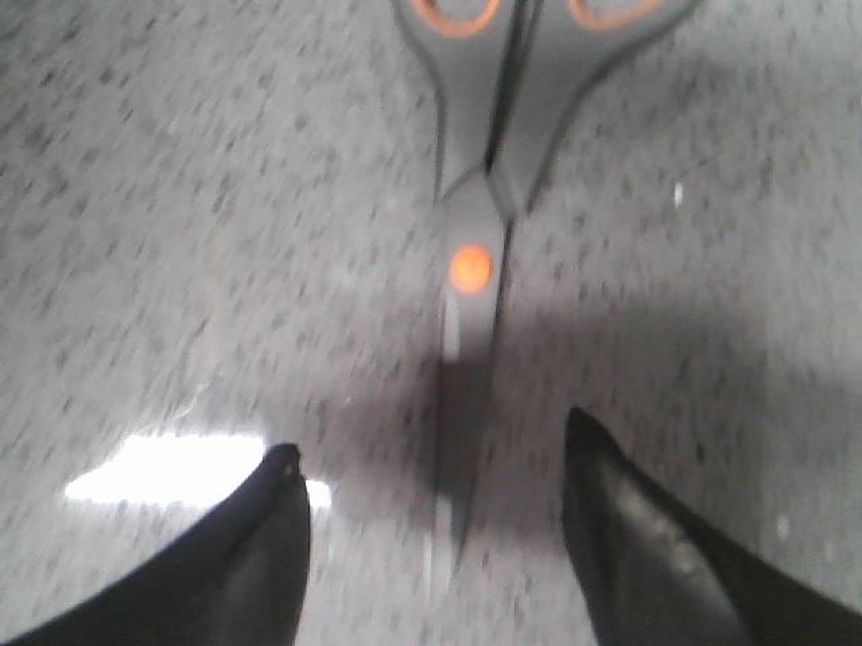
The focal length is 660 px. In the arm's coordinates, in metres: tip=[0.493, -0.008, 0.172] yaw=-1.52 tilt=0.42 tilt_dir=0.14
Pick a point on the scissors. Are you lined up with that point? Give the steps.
Scissors: at (513, 66)
Spot straight below the gripper: (450, 446)
Gap right in the picture ≈ 0.018 m
Gap up in the picture ≈ 0.093 m
Picture right, in the arm's axes = (cos(yaw), sin(yaw)) = (cos(-1.52), sin(-1.52)) = (0.051, -0.999)
Picture up, in the arm's axes = (-sin(yaw), cos(yaw)) = (0.999, 0.051)
Move = gap right × picture right + gap up × picture up = 0.018 × (0.051, -0.999) + 0.093 × (0.999, 0.051) = (0.094, -0.013) m
Goal = tip + move = (0.493, -0.008) + (0.094, -0.013) = (0.587, -0.021) m
Distance to move = √(0.094² + (-0.013)²) = 0.095 m
Lined up (within 0.02 m)? 0.095 ≥ 0.02, so no
